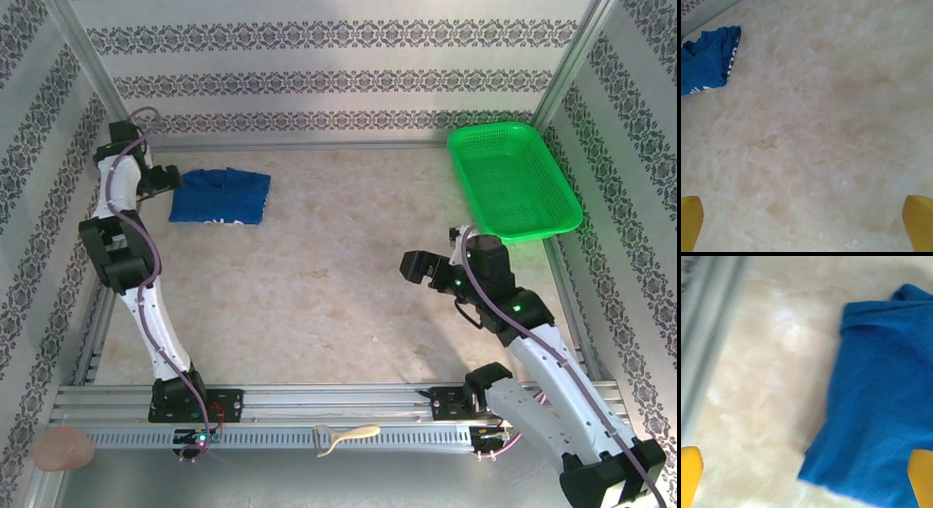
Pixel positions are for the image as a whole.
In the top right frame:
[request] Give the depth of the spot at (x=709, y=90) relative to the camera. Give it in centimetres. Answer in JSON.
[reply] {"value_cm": 55}
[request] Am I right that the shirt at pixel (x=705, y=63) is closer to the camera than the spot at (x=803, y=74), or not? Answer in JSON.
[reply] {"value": false}
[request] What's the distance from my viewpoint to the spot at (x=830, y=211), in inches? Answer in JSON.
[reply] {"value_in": 11}
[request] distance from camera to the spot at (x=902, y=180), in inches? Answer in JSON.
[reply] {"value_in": 10}
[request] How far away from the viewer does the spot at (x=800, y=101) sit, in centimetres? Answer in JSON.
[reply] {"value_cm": 36}
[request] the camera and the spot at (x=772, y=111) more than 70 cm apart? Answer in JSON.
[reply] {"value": false}
